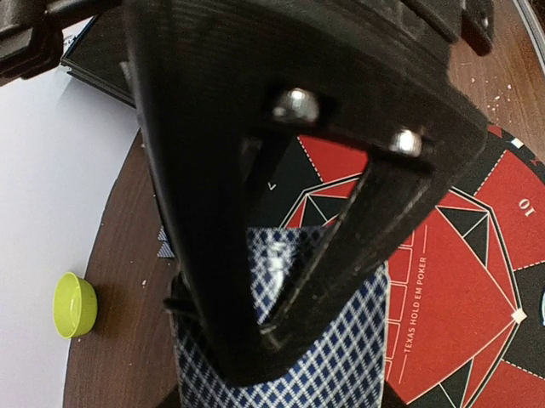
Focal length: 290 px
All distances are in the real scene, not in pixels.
the point at <281, 95> → the point at <146, 337> length	0.410 m
depth of the point at <281, 95>	0.030 m
the point at <499, 186> camera depth	0.243 m
